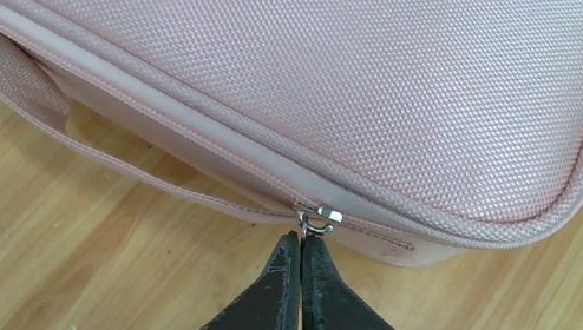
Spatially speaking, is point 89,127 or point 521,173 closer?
point 521,173

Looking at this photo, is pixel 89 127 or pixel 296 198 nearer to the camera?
pixel 296 198

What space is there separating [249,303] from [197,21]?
0.081 m

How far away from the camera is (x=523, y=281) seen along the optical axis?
22.6cm

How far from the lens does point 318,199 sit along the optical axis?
0.136 metres

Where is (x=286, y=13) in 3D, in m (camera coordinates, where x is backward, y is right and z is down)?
(-0.145, -0.001, -0.042)

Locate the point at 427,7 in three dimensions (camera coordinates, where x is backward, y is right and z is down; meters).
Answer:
(-0.151, 0.040, -0.046)

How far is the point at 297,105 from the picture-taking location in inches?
5.35

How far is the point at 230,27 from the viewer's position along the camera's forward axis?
0.141 metres

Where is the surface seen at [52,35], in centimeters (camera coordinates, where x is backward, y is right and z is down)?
(-13.8, -6.3, -3.4)

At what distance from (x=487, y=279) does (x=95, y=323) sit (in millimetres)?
171

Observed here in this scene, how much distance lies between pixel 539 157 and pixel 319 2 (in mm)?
75

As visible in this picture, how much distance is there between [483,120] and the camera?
140mm

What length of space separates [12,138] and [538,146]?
21.0 centimetres

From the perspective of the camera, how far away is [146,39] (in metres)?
0.137

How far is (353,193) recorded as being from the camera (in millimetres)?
132

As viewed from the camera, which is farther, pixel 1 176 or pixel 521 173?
pixel 1 176

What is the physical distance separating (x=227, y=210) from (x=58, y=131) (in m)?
0.079

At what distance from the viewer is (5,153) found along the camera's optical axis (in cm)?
22.5

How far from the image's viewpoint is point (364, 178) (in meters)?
0.131

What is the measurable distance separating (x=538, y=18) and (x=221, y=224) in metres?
0.145
